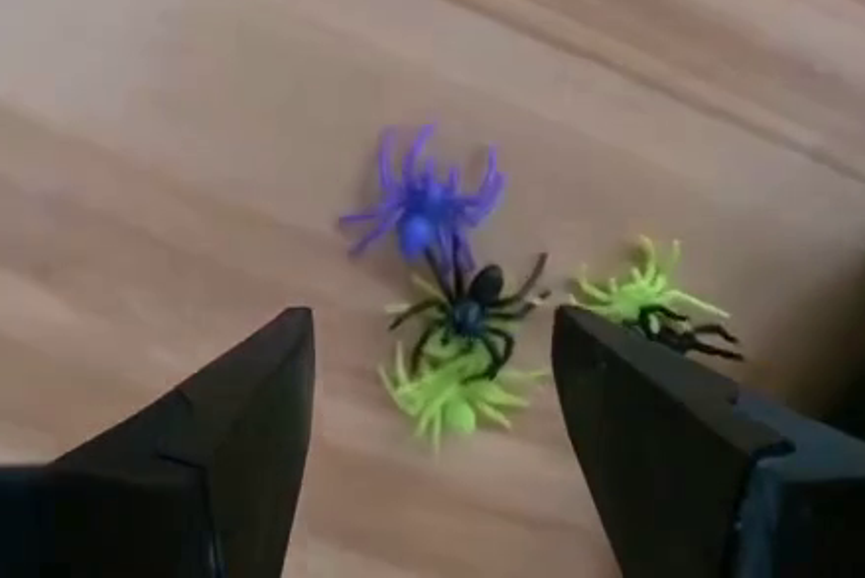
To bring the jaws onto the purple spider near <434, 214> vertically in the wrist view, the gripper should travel 0.5 in up.
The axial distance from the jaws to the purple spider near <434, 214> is 1.0 in.
